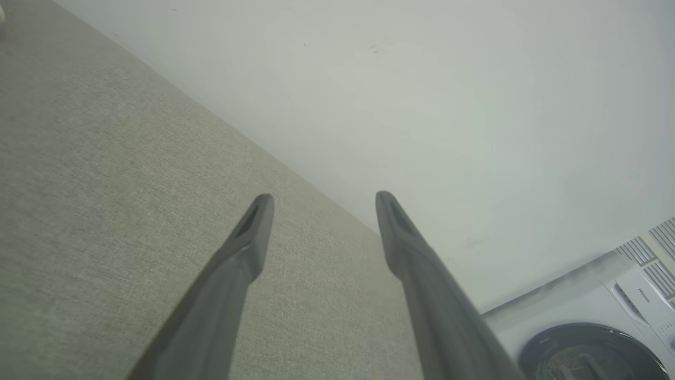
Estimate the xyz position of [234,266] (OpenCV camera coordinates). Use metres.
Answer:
(-0.028, 0.024, 0.074)

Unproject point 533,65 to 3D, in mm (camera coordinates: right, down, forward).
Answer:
(448, -264, 564)

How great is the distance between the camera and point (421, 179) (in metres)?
0.704

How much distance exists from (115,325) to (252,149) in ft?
0.962

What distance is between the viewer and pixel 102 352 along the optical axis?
0.139 metres

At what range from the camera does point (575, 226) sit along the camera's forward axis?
35.05 inches

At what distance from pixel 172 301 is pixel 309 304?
5.34 inches

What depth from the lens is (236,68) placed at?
1.676ft

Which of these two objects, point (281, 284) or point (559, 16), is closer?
point (281, 284)

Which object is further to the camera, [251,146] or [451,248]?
[451,248]

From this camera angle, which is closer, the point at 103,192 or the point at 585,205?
the point at 103,192

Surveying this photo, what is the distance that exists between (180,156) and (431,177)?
0.607 meters

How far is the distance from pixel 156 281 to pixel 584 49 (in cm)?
87.2

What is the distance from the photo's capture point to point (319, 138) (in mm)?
609

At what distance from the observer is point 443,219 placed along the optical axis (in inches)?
31.47

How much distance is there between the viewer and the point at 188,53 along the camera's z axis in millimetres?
488

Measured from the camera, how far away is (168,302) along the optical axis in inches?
7.02

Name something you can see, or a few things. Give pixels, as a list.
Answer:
- white washer (580, 317)
